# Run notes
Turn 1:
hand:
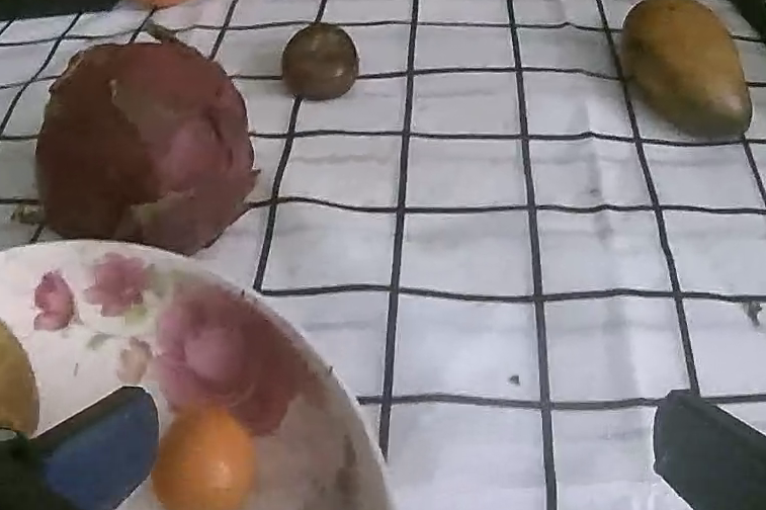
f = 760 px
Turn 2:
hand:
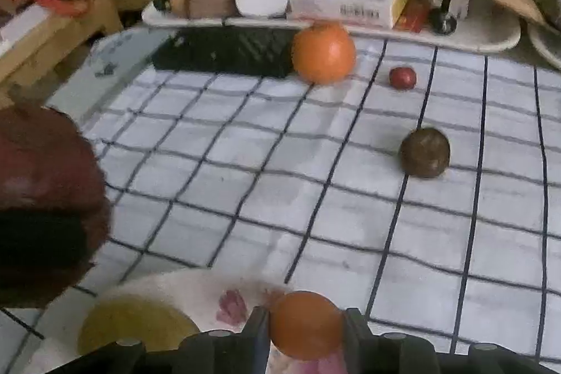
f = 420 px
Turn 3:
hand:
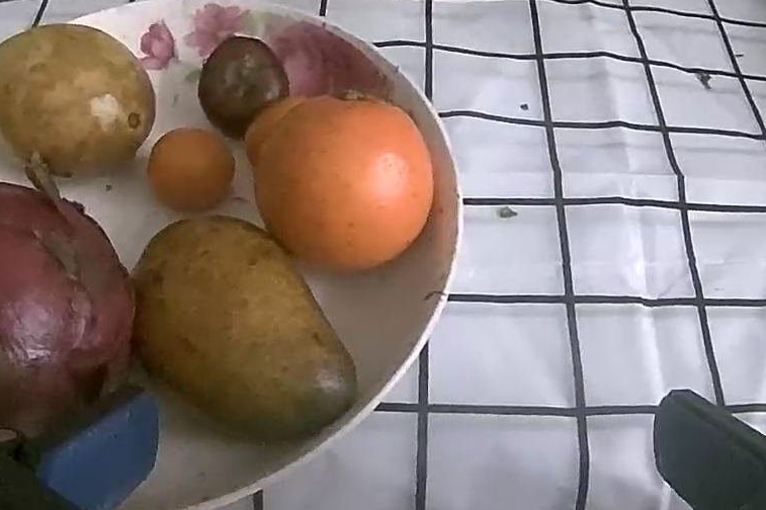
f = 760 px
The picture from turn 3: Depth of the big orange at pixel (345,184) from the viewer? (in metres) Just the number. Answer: 0.200
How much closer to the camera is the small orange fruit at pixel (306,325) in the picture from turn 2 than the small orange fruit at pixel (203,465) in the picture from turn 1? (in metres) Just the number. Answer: 0.037
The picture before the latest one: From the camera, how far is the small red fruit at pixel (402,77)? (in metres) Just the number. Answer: 0.306
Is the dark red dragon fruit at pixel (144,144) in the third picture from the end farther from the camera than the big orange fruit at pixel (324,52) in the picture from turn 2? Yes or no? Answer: no
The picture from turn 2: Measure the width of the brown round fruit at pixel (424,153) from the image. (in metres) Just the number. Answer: 0.033
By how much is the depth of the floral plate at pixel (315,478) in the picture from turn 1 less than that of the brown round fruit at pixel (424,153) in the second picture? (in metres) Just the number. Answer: 0.064
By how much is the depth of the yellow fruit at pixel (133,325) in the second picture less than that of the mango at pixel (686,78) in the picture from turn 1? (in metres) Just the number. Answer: 0.129
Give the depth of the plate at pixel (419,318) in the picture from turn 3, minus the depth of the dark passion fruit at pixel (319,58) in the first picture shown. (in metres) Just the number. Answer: -0.108
